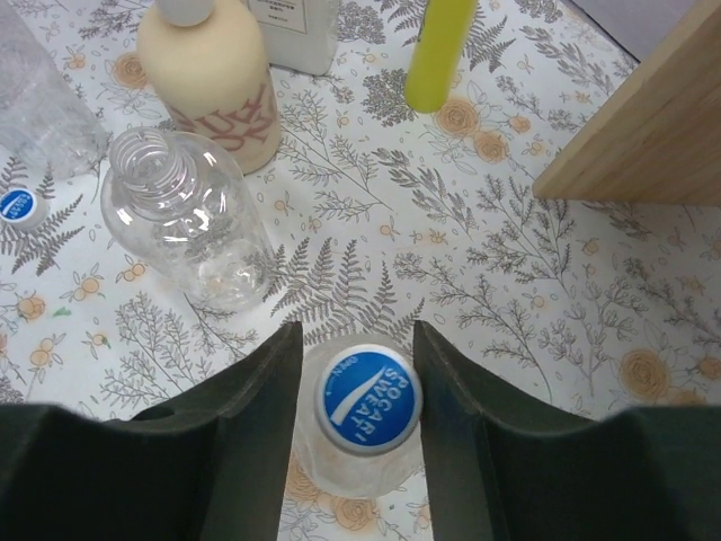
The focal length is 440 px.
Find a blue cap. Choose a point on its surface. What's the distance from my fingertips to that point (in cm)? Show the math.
Where the fingertips would meet: pixel (356, 332), depth ≈ 14.9 cm
Blue cap: pixel (368, 397), depth ≈ 11.8 cm
Forward = object depth − fingertip depth = 11.8 − 14.9 = -3.1 cm
Right of the fingertips ≈ 0.4 cm
Down from the fingertips ≈ 1.3 cm
Distance = √(forward² + right² + down²) = √((-3.1)² + 0.4² + 1.3²) = 3.4 cm
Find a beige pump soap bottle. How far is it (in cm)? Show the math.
Location: (201, 51)
Edges: (159, 95), (269, 73)
Apparent span = √((269 − 159)² + (95 − 73)²) = 112 px
True span ≈ 7.0 cm
Distance = focal length × true span / apparent span = 440 × 7.0 / 112 = 27.5 cm
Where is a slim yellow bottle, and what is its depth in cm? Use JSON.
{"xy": [448, 17], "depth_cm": 30.1}
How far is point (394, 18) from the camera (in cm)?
42.2
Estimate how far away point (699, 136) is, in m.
0.28
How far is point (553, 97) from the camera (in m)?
0.41
